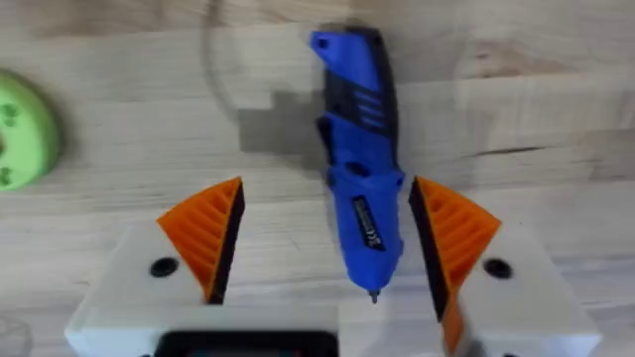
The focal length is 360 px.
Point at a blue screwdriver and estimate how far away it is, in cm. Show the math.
Pixel: (358, 125)
Opposite edges: (328, 168), (395, 162)
Size in pixels = √((395 - 328)² + (168 - 162)²) = 67 px
Physical size ≈ 4.6 cm
Distance from the camera = focal length · physical size / size in pixels = 360 · 4.6 / 67 = 24.7 cm
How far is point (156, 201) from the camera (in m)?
0.298
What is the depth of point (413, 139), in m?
0.276
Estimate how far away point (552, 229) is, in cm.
31.5
